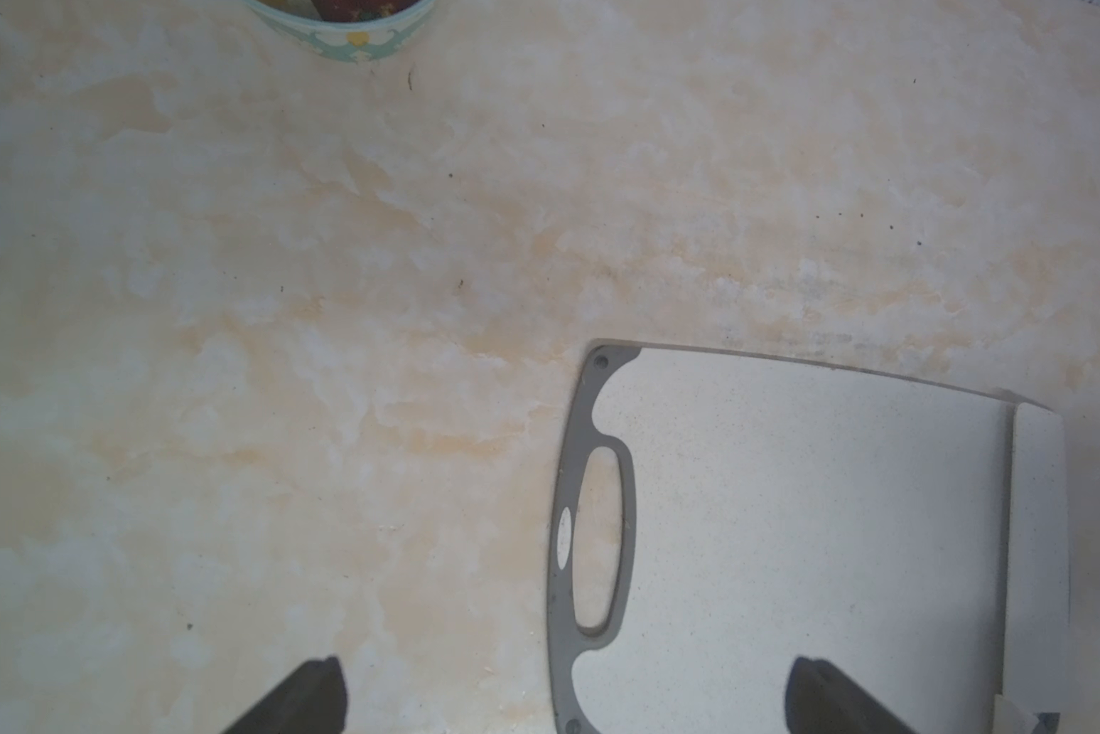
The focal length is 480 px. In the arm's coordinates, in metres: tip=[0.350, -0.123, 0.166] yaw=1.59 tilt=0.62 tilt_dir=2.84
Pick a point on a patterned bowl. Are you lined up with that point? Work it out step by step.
Patterned bowl: pixel (362, 18)
Spot straight below the gripper: (481, 536)
Offset right in the picture ≈ -0.059 m
Offset up in the picture ≈ 0.217 m
Picture right, in the arm's axes = (cos(yaw), sin(yaw)) = (cos(1.59), sin(1.59)) = (-0.019, 1.000)
Picture up, in the arm's axes = (-sin(yaw), cos(yaw)) = (-1.000, -0.019)
Move = offset right × picture right + offset up × picture up = -0.059 × (-0.019, 1.000) + 0.217 × (-1.000, -0.019) = (-0.216, -0.063) m
New position = tip + move = (0.350, -0.123) + (-0.216, -0.063) = (0.134, -0.186) m
Distance to move = √((-0.216)² + (-0.063)²) = 0.225 m
Lined up (within 0.02 m)? 0.225 ≥ 0.02, so no
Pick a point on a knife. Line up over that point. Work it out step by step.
Knife: pixel (1037, 541)
Spot straight below the gripper: (481, 536)
Offset right in the picture ≈ 0.358 m
Offset up in the picture ≈ -0.015 m
Picture right, in the arm's axes = (cos(yaw), sin(yaw)) = (cos(1.59), sin(1.59)) = (-0.019, 1.000)
Picture up, in the arm's axes = (-sin(yaw), cos(yaw)) = (-1.000, -0.019)
Move = offset right × picture right + offset up × picture up = 0.358 × (-0.019, 1.000) + (-0.015) × (-1.000, -0.019) = (0.008, 0.358) m
New position = tip + move = (0.350, -0.123) + (0.008, 0.358) = (0.358, 0.235) m
Distance to move = √(0.008² + 0.358²) = 0.358 m
Lined up already (within 0.02 m)? 0.358 ≥ 0.02, so no
